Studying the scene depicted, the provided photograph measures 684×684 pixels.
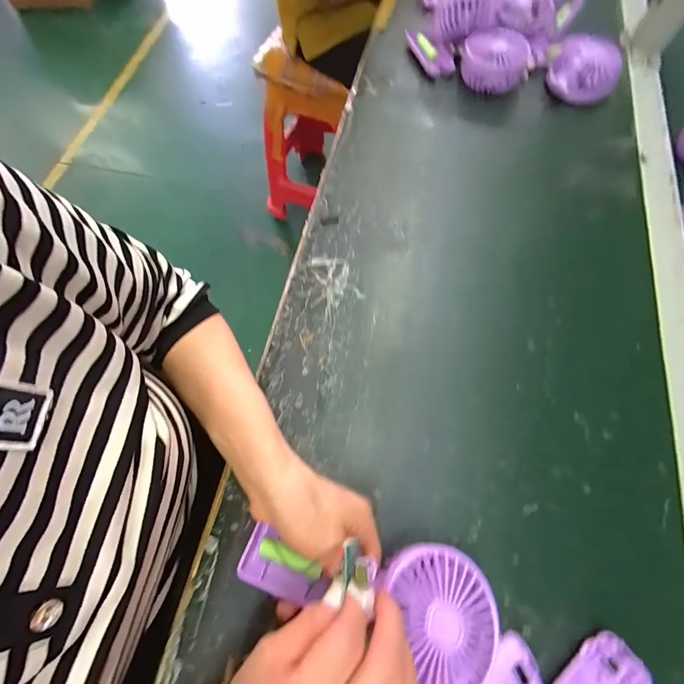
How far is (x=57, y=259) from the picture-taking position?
181 mm

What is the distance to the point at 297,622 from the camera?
0.665 feet

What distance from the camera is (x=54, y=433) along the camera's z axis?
6.83 inches

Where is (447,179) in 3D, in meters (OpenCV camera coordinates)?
(0.137, -0.210, 0.456)

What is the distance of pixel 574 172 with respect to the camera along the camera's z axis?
1.511ft

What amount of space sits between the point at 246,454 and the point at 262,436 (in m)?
0.02

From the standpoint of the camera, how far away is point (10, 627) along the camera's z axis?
15.7 centimetres

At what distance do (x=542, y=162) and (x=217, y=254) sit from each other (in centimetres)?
159.8

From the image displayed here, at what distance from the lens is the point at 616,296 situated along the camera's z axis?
0.38 m

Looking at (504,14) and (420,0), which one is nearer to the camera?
(504,14)

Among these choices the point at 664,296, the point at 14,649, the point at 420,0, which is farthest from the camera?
the point at 420,0

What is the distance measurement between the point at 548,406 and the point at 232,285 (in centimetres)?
170.0

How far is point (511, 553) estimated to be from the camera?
0.29 m

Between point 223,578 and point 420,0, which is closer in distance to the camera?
point 223,578

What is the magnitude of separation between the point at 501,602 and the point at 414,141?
1.701 ft

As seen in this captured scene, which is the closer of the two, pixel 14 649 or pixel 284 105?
pixel 14 649

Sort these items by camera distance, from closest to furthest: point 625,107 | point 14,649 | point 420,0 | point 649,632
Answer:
point 14,649 → point 649,632 → point 625,107 → point 420,0

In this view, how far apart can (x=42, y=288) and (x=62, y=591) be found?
0.486ft

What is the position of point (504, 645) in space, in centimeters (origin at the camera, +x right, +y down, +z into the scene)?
(12.2, 22.7, 26.4)

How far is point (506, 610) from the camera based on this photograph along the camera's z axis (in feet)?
0.92

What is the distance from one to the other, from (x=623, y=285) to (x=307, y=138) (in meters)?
1.27

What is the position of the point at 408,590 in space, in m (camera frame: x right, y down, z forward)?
(0.045, 0.167, 0.237)

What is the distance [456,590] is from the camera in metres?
0.24
